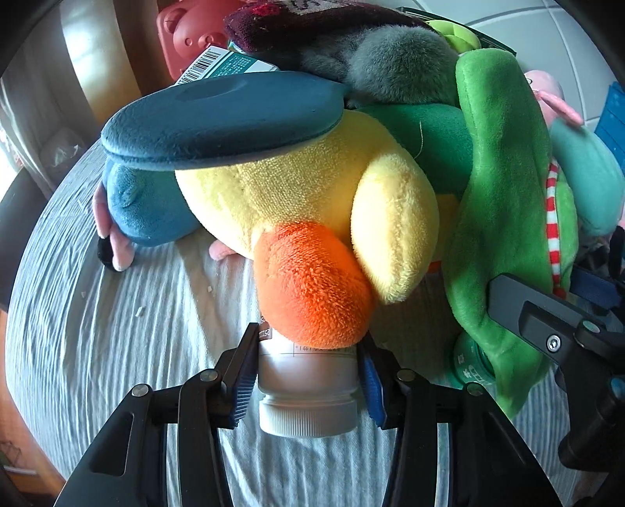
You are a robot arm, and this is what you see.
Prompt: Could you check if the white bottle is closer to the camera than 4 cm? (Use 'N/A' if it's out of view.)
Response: Nope

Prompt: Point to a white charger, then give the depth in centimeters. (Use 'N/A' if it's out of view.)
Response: N/A

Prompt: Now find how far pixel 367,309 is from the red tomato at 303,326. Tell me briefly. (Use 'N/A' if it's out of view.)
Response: N/A

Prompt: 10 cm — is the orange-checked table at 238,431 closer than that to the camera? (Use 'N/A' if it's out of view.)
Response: N/A

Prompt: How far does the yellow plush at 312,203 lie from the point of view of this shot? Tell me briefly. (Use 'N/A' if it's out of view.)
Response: In this image, the depth of the yellow plush at 312,203 is roughly 6.5 cm.

